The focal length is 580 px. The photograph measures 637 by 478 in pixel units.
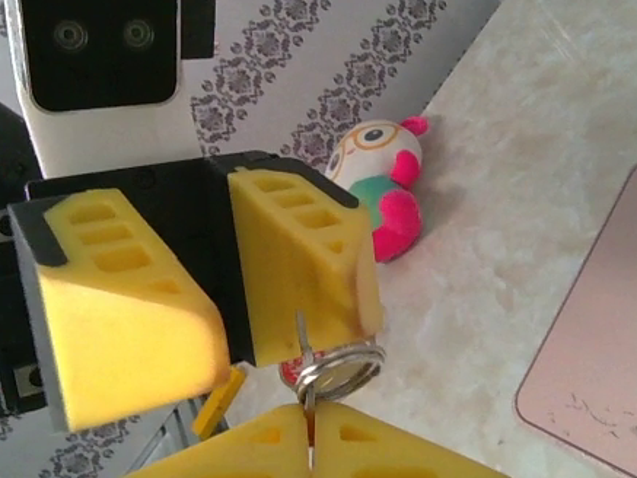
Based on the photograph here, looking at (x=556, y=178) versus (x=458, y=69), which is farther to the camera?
(x=458, y=69)

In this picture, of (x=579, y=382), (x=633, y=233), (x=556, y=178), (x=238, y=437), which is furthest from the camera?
(x=556, y=178)

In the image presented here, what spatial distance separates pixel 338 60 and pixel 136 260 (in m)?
0.692

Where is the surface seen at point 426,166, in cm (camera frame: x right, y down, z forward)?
(12.6, -8.5, 67.5)

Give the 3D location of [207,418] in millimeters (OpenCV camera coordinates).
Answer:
(-133, 215, 688)

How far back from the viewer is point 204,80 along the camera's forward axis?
0.701 metres

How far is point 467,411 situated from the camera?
0.446 m

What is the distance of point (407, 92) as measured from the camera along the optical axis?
81.2 centimetres

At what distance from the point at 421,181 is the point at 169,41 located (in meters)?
0.523

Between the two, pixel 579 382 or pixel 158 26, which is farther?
pixel 579 382

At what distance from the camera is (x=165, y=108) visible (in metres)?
0.176

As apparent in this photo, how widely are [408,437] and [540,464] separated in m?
0.350

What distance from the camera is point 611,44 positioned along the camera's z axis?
0.552 m

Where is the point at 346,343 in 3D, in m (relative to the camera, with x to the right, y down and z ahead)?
(0.006, 0.021, 0.119)

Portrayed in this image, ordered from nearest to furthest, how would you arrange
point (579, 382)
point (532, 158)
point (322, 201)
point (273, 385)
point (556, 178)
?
1. point (322, 201)
2. point (579, 382)
3. point (556, 178)
4. point (532, 158)
5. point (273, 385)

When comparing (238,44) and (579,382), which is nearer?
(579,382)

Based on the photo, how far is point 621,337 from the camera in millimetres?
295

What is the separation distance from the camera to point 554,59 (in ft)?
1.985

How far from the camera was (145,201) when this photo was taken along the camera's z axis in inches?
6.63

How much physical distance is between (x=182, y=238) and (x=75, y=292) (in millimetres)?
74

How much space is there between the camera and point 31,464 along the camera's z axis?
0.732 meters

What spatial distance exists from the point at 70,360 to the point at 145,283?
0.065 feet

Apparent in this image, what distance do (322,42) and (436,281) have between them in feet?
1.221
